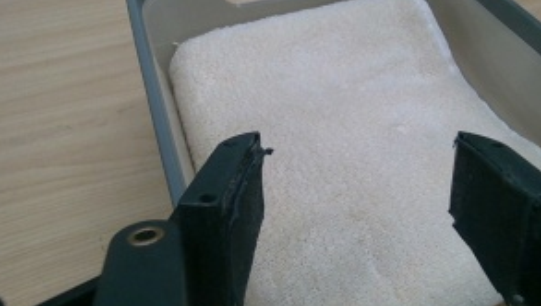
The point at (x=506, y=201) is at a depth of three inches.
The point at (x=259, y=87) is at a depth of eight inches.
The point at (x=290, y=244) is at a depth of six inches.
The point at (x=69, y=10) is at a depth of fourteen inches.
